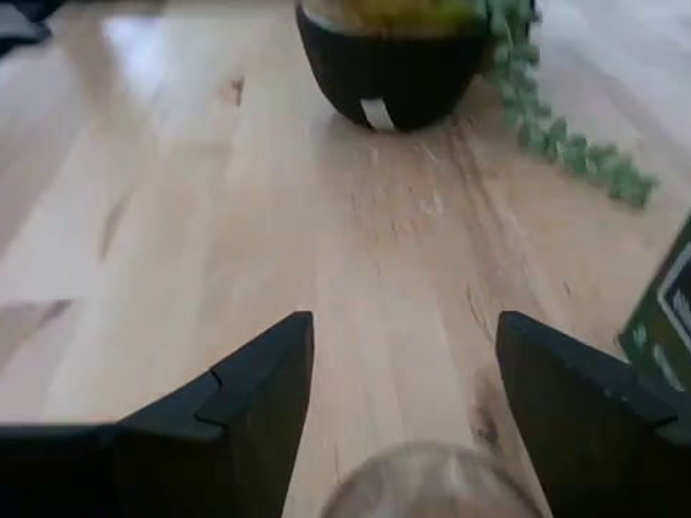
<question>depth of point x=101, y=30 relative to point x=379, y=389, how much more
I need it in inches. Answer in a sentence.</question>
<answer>The offset in depth of point x=101, y=30 relative to point x=379, y=389 is 9.7 inches.</answer>
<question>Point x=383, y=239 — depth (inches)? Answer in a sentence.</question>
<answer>Seen from the camera, point x=383, y=239 lies at a depth of 7.5 inches.</answer>
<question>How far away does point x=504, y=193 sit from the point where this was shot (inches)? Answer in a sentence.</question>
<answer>The photo places point x=504, y=193 at a depth of 8.2 inches.</answer>
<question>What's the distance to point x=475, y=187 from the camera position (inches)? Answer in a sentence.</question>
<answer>Along the camera's viewing axis, point x=475, y=187 is 8.3 inches out.</answer>
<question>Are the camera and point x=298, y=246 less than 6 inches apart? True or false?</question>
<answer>false</answer>
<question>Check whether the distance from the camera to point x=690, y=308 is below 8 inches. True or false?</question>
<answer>true</answer>
